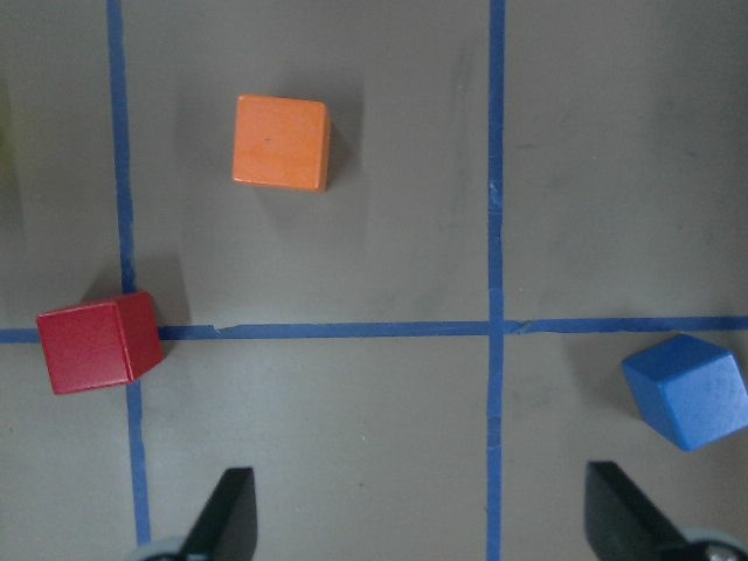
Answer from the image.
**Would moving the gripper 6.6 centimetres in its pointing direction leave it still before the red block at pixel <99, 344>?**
yes

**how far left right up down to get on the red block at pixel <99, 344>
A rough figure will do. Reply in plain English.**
That's 17 centimetres left and 0 centimetres up.

